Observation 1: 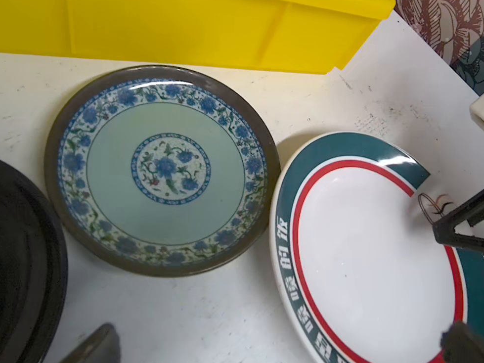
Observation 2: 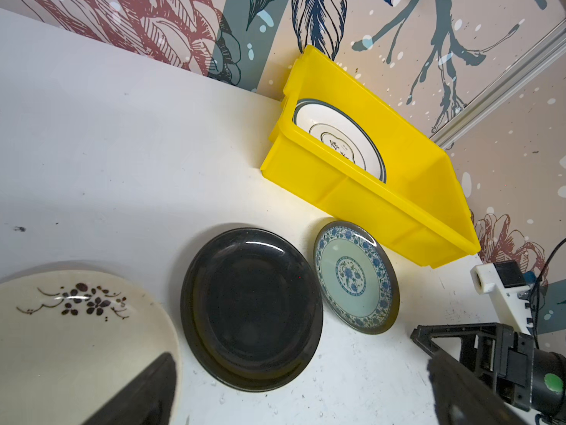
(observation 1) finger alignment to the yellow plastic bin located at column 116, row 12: left: 4.3 inches, up: 2.5 inches
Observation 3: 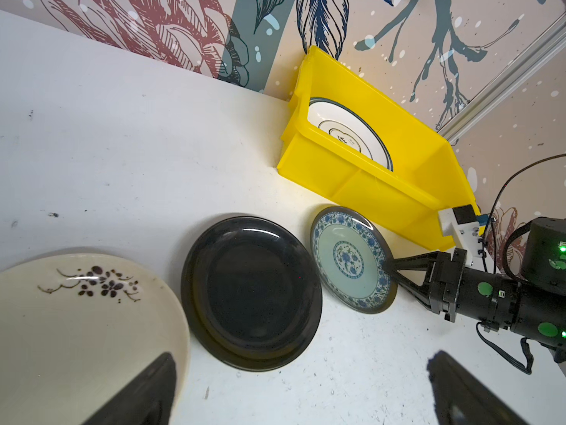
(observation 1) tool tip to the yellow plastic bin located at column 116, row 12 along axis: 7.2 inches
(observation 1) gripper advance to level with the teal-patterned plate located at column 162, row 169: 5.6 inches
